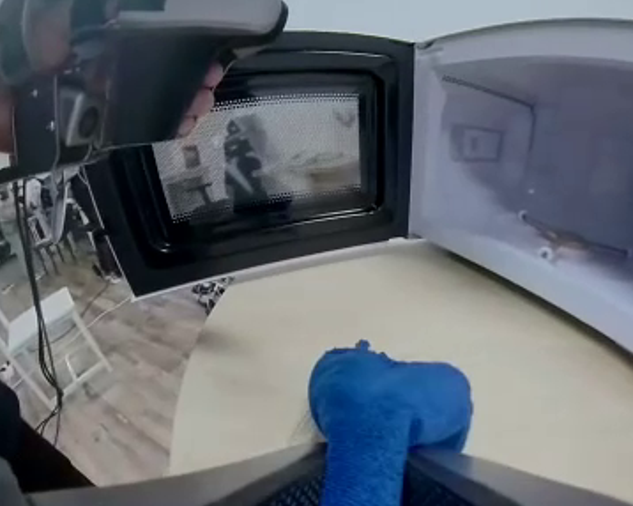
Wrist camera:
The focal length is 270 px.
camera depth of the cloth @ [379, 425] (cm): 8
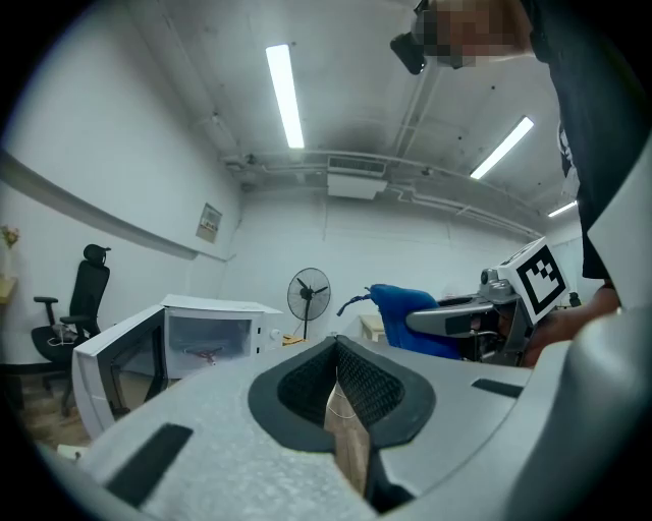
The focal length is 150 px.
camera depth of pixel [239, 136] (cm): 181
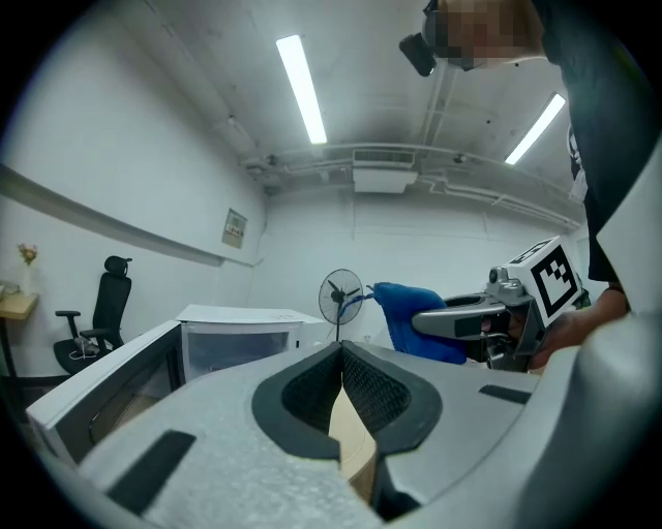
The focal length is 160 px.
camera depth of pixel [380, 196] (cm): 271
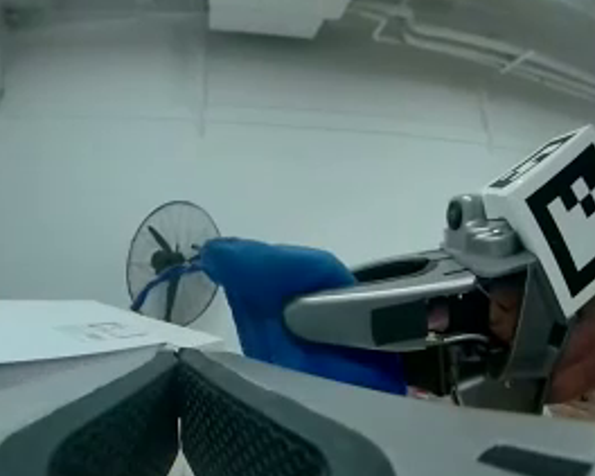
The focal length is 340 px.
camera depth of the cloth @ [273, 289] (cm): 20
